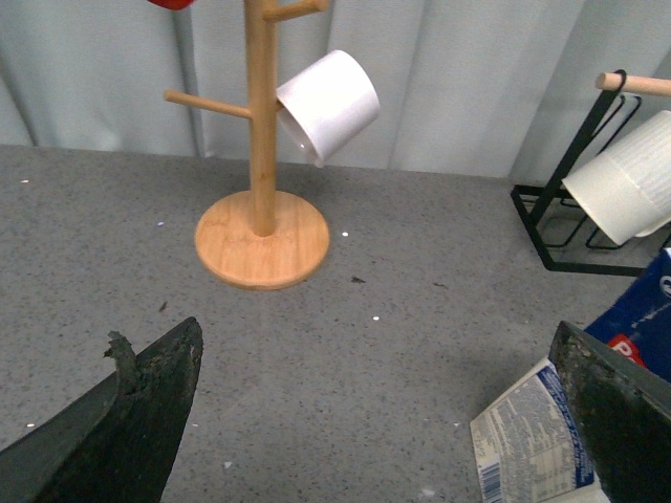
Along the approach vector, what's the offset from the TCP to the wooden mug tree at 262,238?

0.280 m

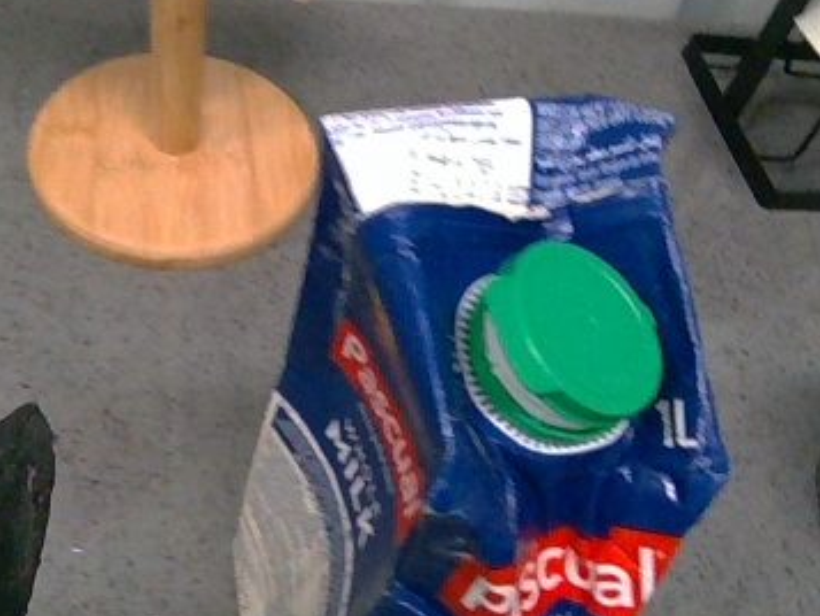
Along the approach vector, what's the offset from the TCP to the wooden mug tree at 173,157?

0.303 m

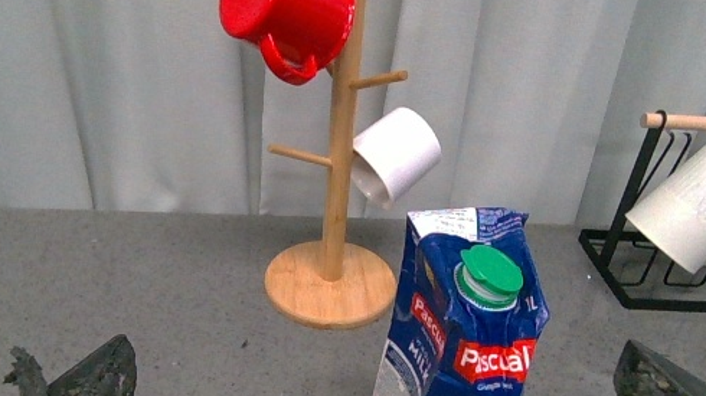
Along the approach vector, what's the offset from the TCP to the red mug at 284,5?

0.323 m

